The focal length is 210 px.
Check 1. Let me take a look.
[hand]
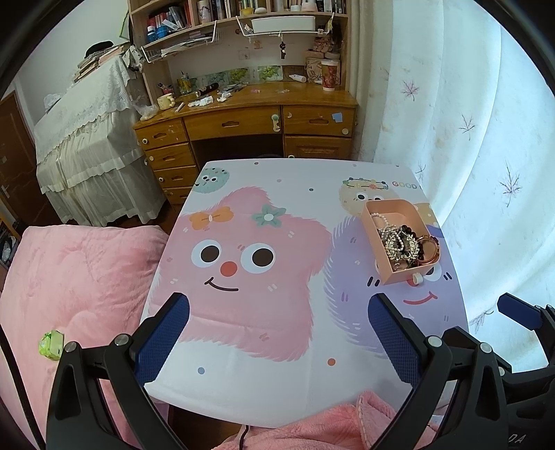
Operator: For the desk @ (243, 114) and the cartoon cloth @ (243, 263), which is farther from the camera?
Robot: My answer is the desk.
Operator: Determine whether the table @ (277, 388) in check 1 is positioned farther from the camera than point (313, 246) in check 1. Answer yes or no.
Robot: no
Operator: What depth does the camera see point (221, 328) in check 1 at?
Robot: That's 33.4cm.
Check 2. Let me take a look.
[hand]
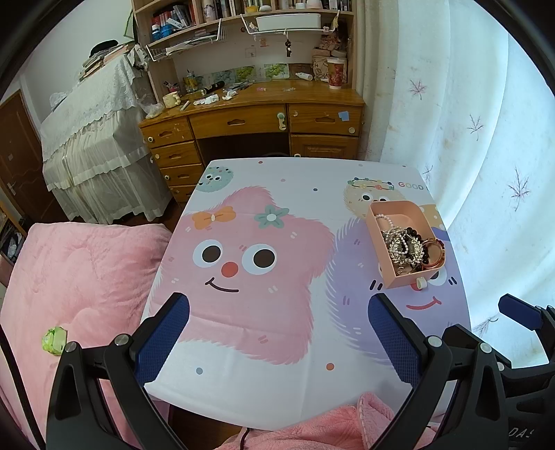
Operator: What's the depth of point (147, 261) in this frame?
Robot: I'd say 60.8cm.
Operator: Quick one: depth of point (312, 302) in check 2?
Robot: Maybe 34.9cm.
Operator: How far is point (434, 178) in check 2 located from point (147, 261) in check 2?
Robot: I get 90.3cm.
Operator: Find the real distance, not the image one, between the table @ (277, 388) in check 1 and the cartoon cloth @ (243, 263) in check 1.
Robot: Best guess: 24.0cm.
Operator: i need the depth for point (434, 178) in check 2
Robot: Around 45.0cm.
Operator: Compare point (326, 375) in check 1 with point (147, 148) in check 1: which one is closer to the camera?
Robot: Point (326, 375) in check 1 is the nearer one.
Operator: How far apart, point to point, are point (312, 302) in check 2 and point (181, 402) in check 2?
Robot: Best guess: 29.6cm.
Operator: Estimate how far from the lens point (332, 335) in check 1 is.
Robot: Around 31.3cm.
